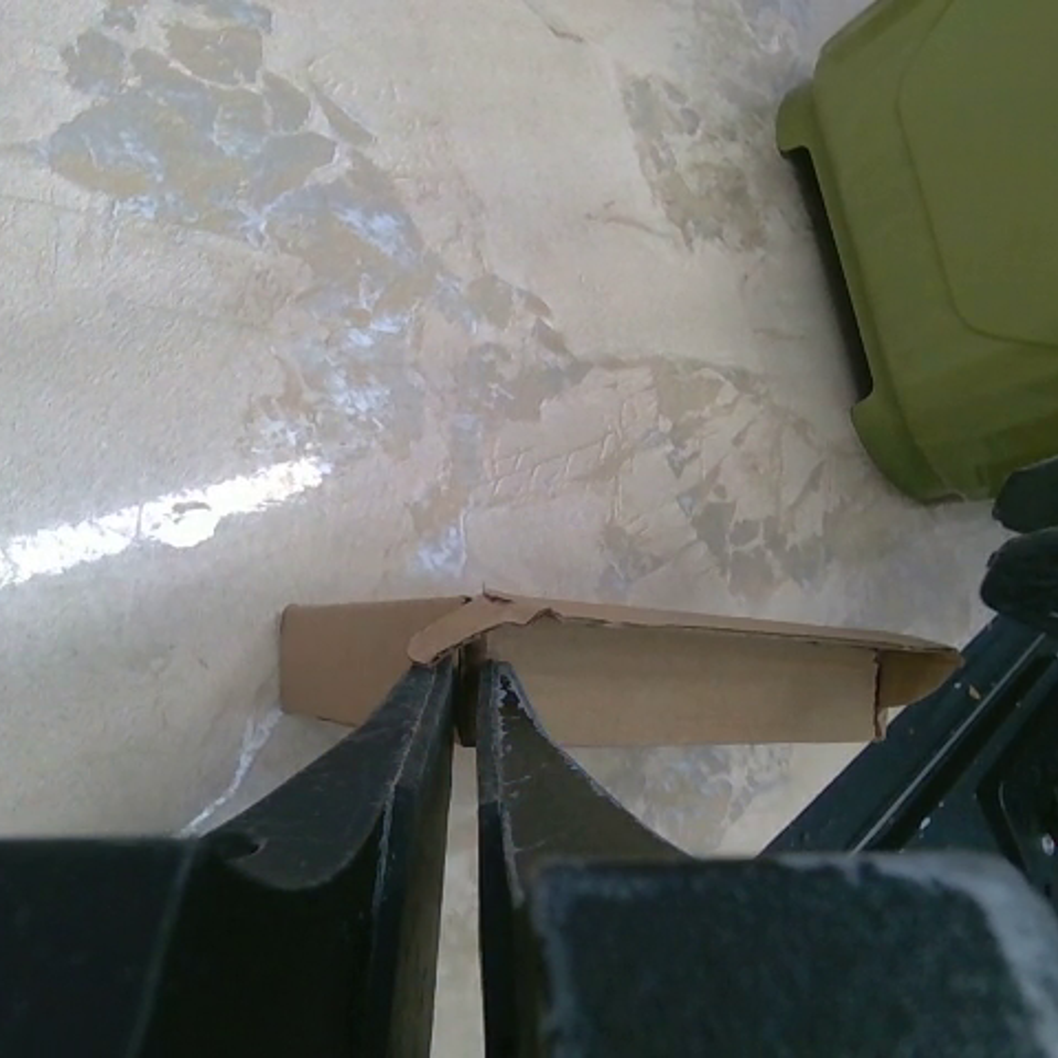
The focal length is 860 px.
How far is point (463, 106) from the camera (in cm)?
29.5
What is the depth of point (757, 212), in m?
0.391
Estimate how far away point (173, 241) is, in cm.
22.1
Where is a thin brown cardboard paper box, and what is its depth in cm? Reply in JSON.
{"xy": [613, 673], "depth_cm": 17.5}
